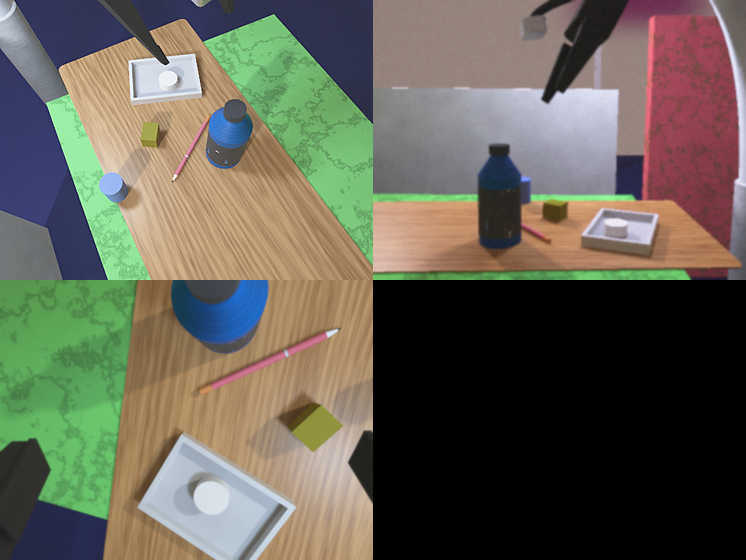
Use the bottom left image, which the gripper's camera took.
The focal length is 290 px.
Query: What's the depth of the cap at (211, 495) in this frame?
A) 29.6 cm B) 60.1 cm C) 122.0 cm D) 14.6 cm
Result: A)
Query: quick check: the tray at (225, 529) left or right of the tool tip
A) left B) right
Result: B)
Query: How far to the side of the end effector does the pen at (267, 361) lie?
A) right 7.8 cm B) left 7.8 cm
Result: A)
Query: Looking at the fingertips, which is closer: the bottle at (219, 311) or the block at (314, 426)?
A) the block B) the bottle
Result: B)
